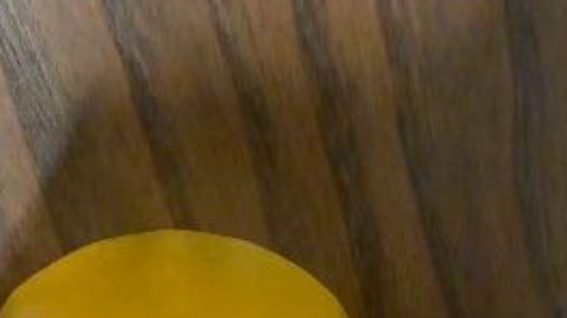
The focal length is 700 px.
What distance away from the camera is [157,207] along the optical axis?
85 millimetres

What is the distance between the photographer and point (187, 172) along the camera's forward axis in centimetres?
8.3

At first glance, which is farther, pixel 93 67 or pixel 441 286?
pixel 441 286

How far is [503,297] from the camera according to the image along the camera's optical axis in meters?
0.100

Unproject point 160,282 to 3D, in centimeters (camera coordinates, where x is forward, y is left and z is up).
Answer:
(7.8, 1.4, -1.4)

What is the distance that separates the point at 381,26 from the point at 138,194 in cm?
3.4

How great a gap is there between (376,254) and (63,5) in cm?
5.0

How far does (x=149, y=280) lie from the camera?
0.078 metres

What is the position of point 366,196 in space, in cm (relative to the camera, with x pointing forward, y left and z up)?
(8.8, -1.0, -0.5)

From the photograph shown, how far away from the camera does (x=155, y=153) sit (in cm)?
8.1

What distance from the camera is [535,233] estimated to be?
0.095 meters

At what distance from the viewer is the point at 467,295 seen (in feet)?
0.323

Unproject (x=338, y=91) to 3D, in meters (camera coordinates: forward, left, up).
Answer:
(0.081, -0.006, 0.008)

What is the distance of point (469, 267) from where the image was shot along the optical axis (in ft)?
0.315

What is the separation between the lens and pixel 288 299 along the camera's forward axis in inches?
3.26

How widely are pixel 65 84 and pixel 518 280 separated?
64 mm

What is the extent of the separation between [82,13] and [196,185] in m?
0.025

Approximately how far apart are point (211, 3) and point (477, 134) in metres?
0.035
